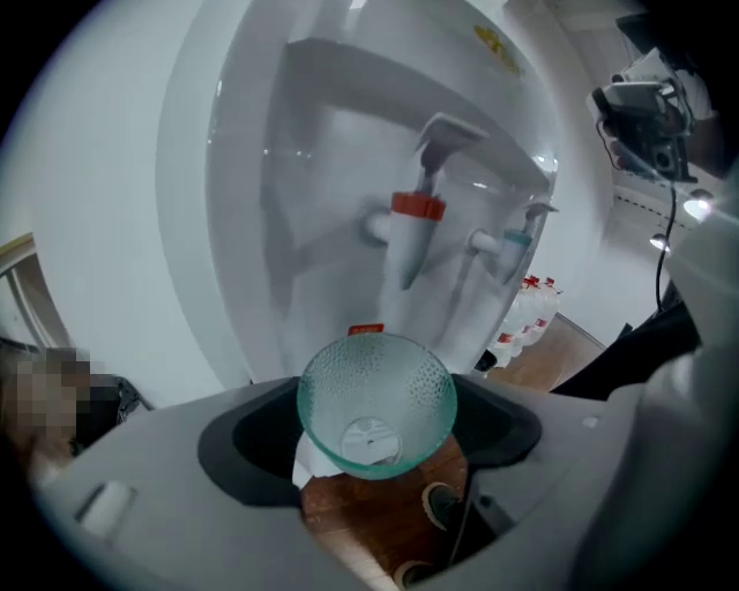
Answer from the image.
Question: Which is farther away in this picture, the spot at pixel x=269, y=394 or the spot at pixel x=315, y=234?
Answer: spot at pixel x=315, y=234

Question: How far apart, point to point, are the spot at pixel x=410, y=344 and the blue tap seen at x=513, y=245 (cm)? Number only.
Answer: 11

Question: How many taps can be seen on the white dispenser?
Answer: There are two taps on the dispenser.

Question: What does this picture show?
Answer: A gripper holds a clear, greenish textured cup in front of a white water dispenser, with a wooden floor below and some bottles with red tops in the background.

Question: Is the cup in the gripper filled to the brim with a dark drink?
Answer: No, there is no dark drink in the cup.

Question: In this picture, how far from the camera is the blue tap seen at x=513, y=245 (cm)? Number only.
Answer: 11

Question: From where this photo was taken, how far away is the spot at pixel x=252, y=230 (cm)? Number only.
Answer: 8

